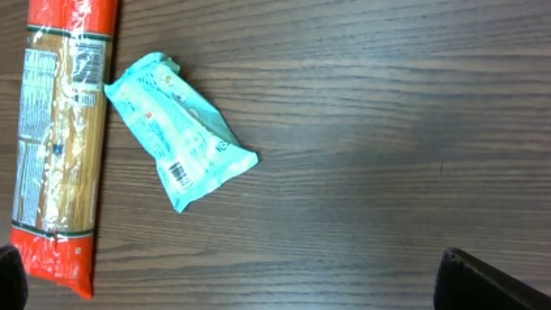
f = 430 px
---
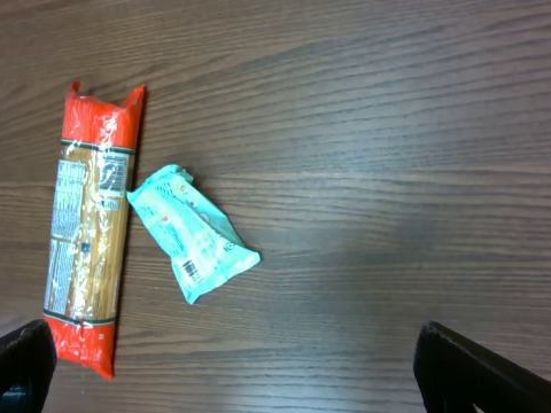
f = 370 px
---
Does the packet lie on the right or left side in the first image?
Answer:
left
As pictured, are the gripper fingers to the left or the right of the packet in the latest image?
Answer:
right
